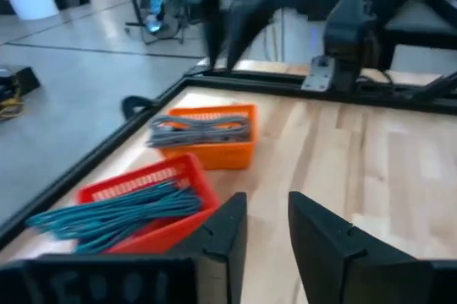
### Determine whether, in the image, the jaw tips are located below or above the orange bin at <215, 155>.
below

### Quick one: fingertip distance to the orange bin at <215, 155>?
30.6 cm

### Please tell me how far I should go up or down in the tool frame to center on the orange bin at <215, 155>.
8.7 cm down

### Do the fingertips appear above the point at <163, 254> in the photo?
yes

